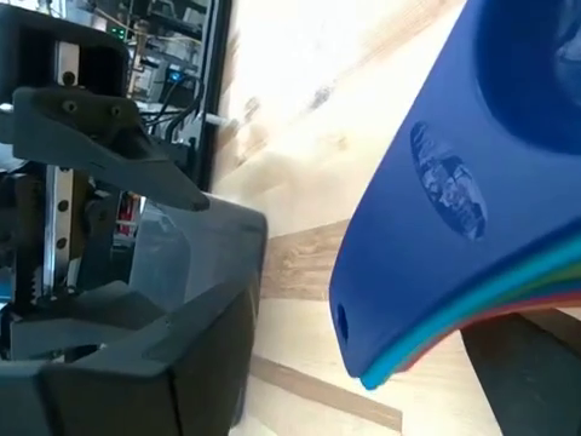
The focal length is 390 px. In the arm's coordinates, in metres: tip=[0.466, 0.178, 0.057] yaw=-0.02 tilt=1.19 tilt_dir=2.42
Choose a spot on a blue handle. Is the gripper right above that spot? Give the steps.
Blue handle: at (462, 205)
Where the gripper would land: (511, 297)
Gap right in the picture ≈ 0.050 m, ignoring height (the point only appears left of the landing spot because of the viewpoint)
Gap up in the picture ≈ 0.007 m
Picture right, in the arm's axes = (cos(yaw), sin(yaw)) = (cos(-0.02), sin(-0.02)) = (1.000, -0.020)
Picture up, in the arm's axes = (-sin(yaw), cos(yaw)) = (0.020, 1.000)
Move = gap right × picture right + gap up × picture up = 0.050 × (1.000, -0.020) + 0.007 × (0.020, 1.000) = (0.050, 0.006) m
Target = tip + move = (0.466, 0.178) + (0.050, 0.006) = (0.516, 0.184) m
Length of the move = √(0.050² + 0.006²) = 0.050 m
Lined up (within 0.02 m)? 0.050 ≥ 0.02, so no
